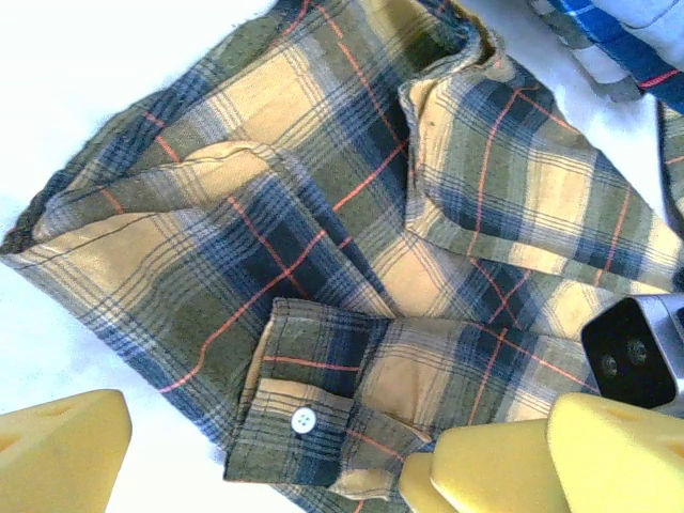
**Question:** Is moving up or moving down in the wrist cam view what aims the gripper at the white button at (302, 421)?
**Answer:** down

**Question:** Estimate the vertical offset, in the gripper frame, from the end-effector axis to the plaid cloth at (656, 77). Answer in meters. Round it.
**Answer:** up by 0.06m

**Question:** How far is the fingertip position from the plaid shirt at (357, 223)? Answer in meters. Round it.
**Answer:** roughly 0.15m

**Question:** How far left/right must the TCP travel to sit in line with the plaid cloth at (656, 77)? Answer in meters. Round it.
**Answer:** right by 0.21m

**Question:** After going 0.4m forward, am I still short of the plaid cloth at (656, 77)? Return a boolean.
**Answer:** false

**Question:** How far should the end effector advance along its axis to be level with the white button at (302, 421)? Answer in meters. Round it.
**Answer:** roughly 0.08m

